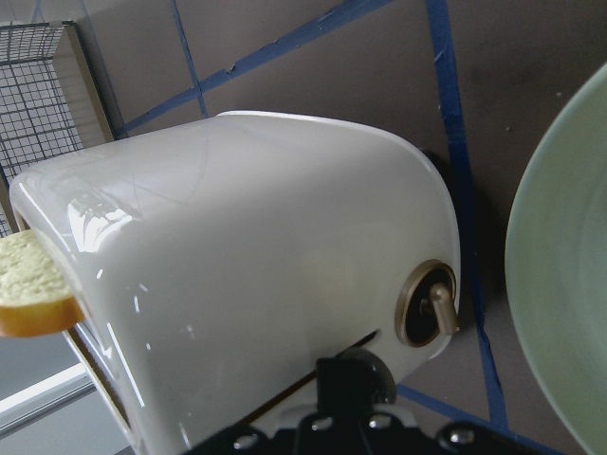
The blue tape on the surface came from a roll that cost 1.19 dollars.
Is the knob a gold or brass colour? yes, it is
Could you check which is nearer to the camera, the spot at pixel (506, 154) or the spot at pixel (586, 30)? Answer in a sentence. Between the spot at pixel (506, 154) and the spot at pixel (586, 30), the one closer to the camera is the spot at pixel (586, 30).
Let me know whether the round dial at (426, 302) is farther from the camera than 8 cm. yes
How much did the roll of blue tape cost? 1.19 dollars
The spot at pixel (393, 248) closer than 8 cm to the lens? no
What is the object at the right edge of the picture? It is a pale green bowl or similar round dish.
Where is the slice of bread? in the toaster's slot
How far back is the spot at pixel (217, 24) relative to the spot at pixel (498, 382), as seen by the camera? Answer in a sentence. Behind the spot at pixel (498, 382), at a greater camera distance, sits the spot at pixel (217, 24), by 9.2 cm.
